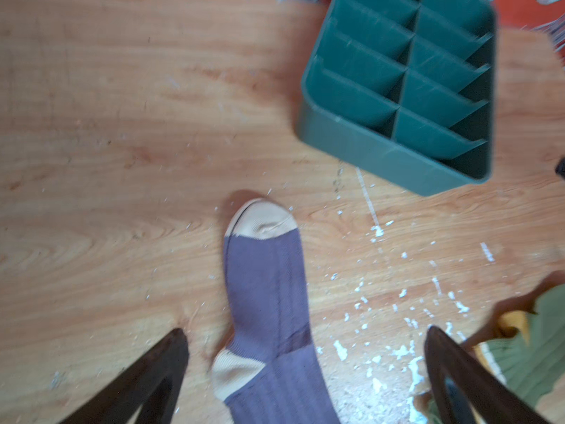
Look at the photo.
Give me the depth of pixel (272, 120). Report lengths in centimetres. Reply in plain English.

Roughly 31.8cm from the viewpoint.

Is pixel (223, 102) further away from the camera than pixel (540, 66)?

Nope

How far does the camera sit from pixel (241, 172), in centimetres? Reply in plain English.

Maybe 29.6cm.

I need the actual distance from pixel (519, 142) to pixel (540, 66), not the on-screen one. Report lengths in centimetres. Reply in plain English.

About 21.9cm, straight-line.

